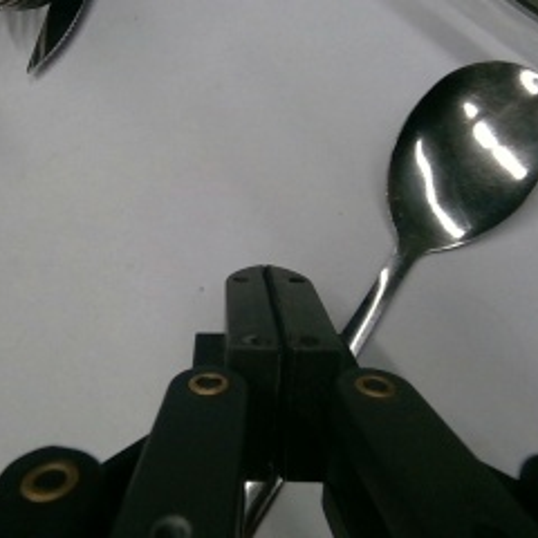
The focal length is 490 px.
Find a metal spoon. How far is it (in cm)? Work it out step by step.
Position in the image: (478, 142)
Endpoints: (393, 160), (472, 239)
Size in the image = sqrt((472 - 393)**2 + (239 - 160)**2) = 112 px
True size ~ 2.8 cm
Depth = focal length * true size / size in the image = 490 * 2.8 / 112 = 12.2 cm
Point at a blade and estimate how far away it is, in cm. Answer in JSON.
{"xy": [52, 43], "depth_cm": 18.2}
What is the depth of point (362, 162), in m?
0.140
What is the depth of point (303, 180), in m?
0.141
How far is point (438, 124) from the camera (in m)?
0.124
